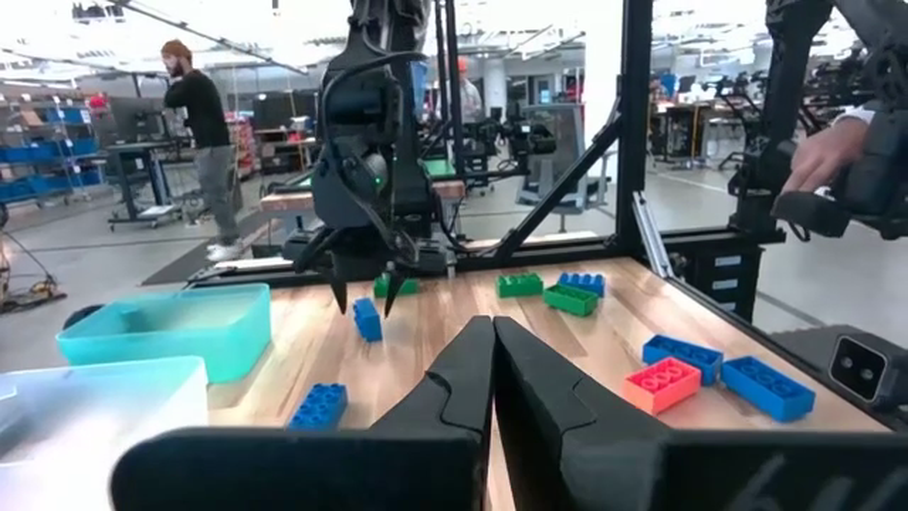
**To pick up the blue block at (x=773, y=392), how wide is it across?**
The width across the blue block at (x=773, y=392) works out to 34 mm.

